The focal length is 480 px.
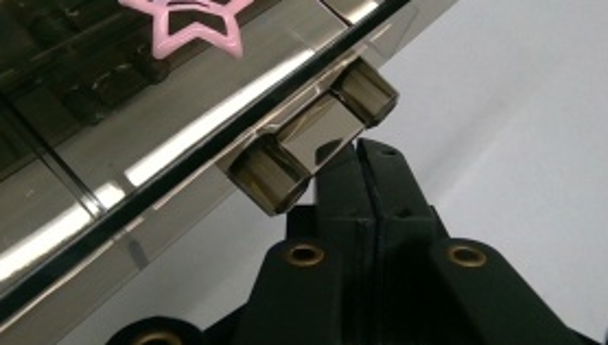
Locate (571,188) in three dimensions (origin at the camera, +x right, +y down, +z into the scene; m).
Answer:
(0.115, 0.007, 0.201)

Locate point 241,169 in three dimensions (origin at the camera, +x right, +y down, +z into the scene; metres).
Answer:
(-0.010, -0.001, 0.080)

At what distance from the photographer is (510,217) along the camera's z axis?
0.623ft

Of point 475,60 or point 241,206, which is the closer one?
point 241,206

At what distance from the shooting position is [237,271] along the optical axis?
0.527ft

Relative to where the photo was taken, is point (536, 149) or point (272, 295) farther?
point (536, 149)

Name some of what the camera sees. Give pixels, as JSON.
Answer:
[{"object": "pink star-shaped clip", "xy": [189, 7]}]

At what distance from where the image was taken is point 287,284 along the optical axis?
0.067m

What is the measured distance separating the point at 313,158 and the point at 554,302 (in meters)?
0.144

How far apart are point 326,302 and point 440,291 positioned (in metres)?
0.017

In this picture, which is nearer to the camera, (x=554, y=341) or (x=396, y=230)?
(x=554, y=341)

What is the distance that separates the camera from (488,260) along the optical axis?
0.072 meters

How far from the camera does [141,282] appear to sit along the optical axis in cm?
15.4

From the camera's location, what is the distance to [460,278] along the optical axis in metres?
0.068

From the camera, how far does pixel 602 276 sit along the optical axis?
188 mm

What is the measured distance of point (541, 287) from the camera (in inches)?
7.12

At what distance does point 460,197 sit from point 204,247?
0.330ft
